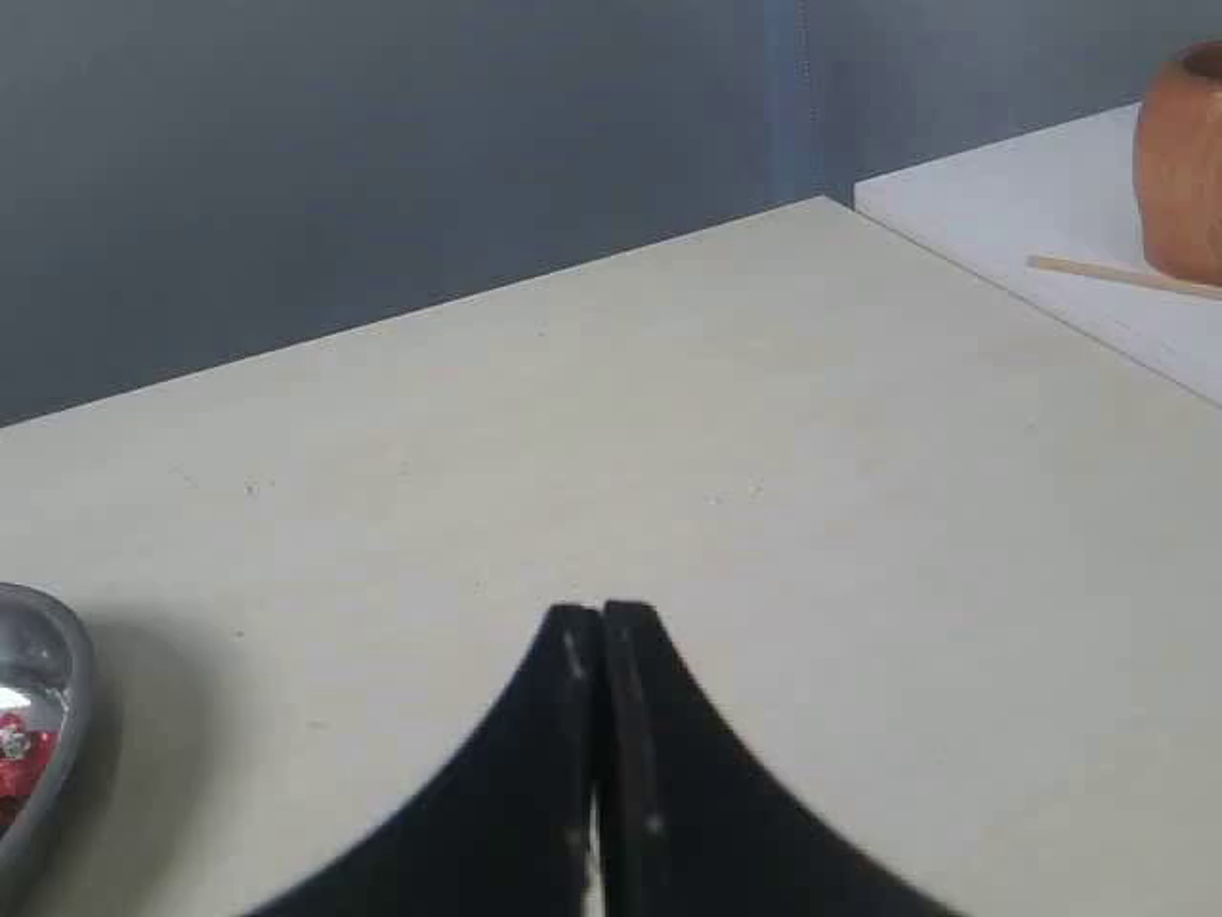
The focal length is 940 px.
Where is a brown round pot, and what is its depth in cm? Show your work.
Position in the image: (1184, 161)
Edges: (1177, 60), (1177, 277)
Span in the image = 277 - 60 = 217 px
Actual span ~ 11.3 cm
Depth = focal length * actual span / span in the image = 940 * 11.3 / 217 = 48.9 cm
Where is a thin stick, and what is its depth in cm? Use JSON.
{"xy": [1117, 277], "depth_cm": 52.5}
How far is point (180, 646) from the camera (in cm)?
41.4
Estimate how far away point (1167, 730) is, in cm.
29.9
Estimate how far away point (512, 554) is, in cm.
42.4
